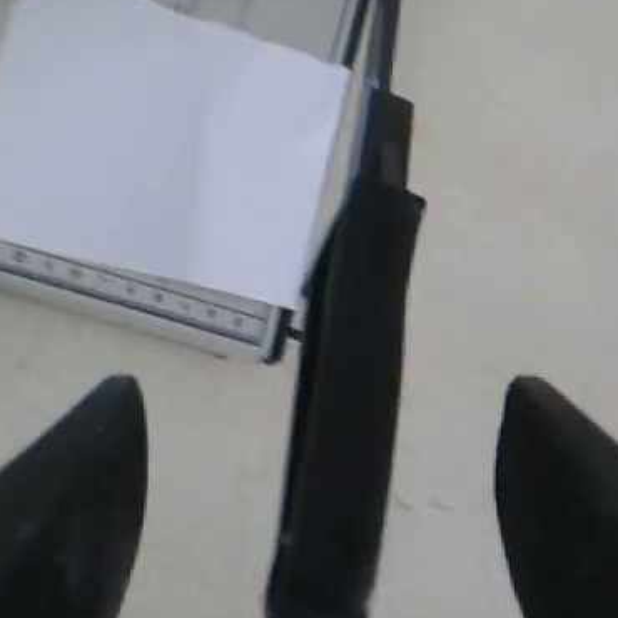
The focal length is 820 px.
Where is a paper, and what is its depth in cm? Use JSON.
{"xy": [154, 141], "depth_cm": 31.8}
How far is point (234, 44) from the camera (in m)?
0.334
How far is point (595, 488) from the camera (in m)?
0.087
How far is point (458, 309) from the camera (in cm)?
36.4
